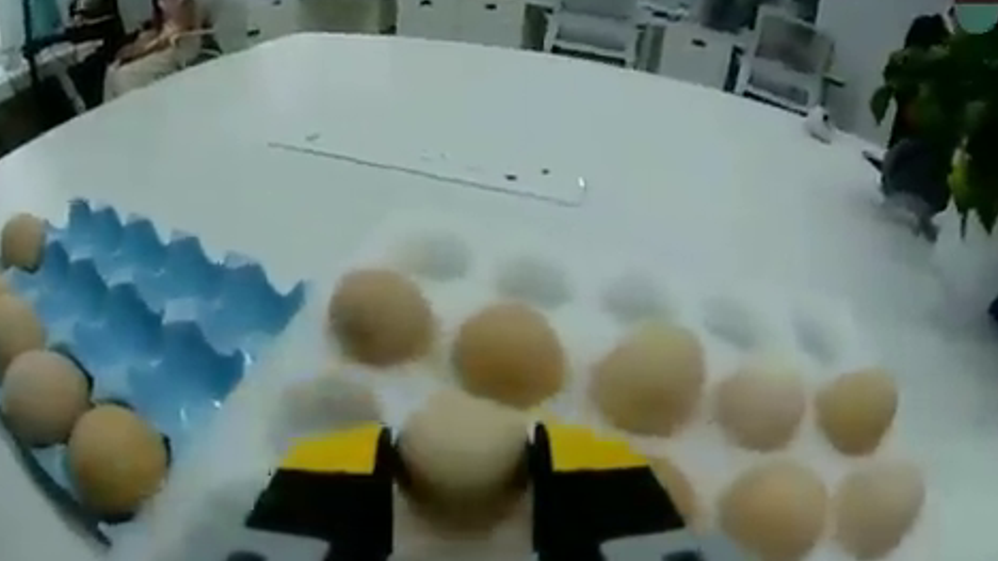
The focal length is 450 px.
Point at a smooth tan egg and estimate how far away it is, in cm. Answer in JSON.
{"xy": [380, 314], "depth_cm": 16.0}
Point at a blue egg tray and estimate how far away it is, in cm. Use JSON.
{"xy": [163, 321], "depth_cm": 16.6}
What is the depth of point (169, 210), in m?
0.295
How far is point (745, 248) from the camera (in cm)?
29.2
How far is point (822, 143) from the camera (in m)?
0.571
